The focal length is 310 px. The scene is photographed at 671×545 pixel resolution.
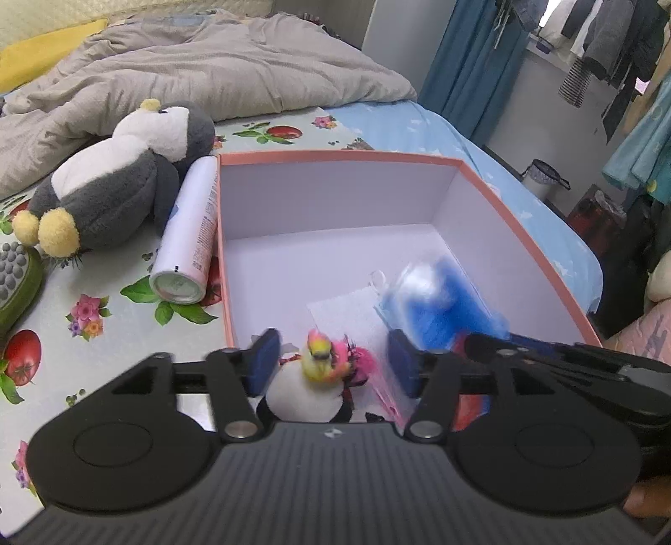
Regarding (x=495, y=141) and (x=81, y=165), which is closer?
(x=81, y=165)

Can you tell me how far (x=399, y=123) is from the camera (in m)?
0.699

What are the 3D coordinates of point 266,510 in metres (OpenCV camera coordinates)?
(-0.011, 0.039, 0.037)

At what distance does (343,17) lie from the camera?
152.1 cm

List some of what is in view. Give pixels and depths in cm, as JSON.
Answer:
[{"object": "white spray can", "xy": [191, 234], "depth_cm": 29.4}, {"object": "flower-and-fruit print cloth", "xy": [105, 318], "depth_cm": 26.2}, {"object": "grey-and-white plush penguin", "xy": [122, 176], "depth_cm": 26.6}, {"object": "small plush bird", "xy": [312, 387], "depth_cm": 20.3}, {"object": "open box", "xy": [505, 242], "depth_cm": 32.7}]

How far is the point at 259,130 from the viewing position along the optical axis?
0.547 meters

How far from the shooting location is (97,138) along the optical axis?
1.365 feet

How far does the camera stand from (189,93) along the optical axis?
464 mm

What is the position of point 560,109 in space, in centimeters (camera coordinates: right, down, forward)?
(147.9, -101.6, 147.1)

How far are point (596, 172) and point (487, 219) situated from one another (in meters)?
1.929

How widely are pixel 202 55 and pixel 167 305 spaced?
56.7cm

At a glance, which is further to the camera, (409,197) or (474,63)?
(474,63)

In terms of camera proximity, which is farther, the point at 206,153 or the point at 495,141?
the point at 495,141

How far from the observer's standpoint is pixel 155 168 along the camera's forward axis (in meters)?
0.319

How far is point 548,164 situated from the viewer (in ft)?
5.537

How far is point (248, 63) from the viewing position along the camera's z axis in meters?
0.536

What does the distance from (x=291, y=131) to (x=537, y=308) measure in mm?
509

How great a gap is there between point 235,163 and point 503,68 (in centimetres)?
214.3
